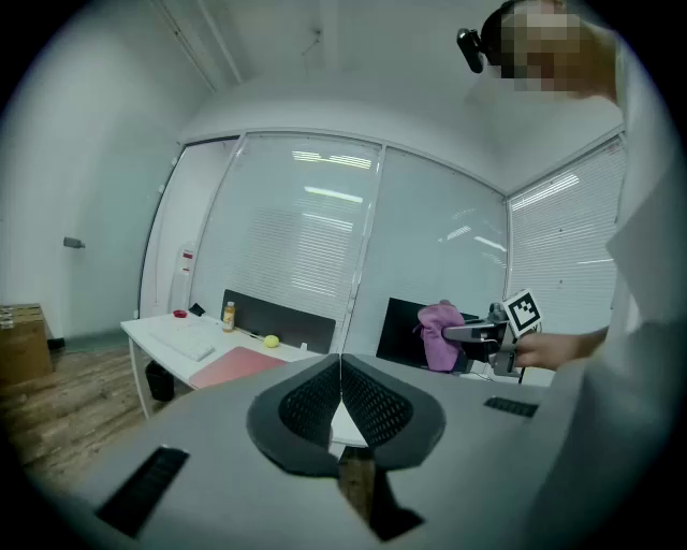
Q1. Which is closer: the point at (261, 294), the point at (302, 403)?
[A] the point at (261, 294) [B] the point at (302, 403)
A1. [B] the point at (302, 403)

Q2. Tell me how far into the scene the point at (361, 229) sits, measured from the camera.
[A] 196.0cm [B] 102.7cm
A2. [B] 102.7cm

Q3. Measure the straight-line distance from the point at (403, 210) to the point at (447, 231).
[A] 17.6cm [B] 8.7cm [C] 35.9cm
A3. [C] 35.9cm

